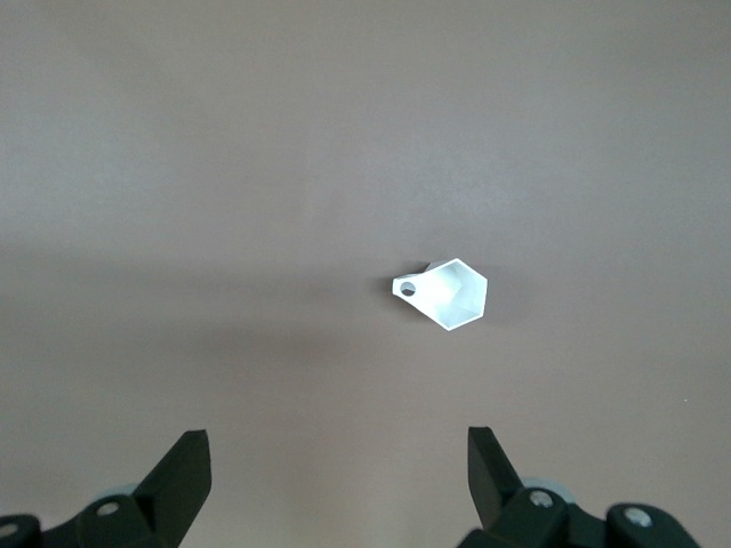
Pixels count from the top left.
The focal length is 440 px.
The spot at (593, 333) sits 62.8 centimetres from the camera.
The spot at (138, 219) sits 62.5 centimetres from the camera.
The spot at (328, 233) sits 62.1 centimetres from the camera.
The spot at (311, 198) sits 61.5 centimetres from the camera.
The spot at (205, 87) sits 59.9 centimetres from the camera.
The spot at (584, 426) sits 64.5 centimetres from the camera.
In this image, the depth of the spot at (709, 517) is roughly 65.7 centimetres.
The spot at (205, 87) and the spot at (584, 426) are 72.3 centimetres apart.
